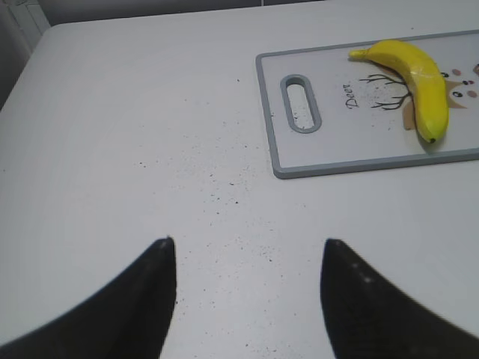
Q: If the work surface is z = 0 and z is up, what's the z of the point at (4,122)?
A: It's 0.0 cm up.
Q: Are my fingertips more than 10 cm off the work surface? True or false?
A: true
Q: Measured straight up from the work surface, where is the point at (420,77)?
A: Its height is 3.6 cm.
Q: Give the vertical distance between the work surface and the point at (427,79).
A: It's 3.7 cm up.
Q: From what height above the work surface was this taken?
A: The camera is at 33.1 cm.
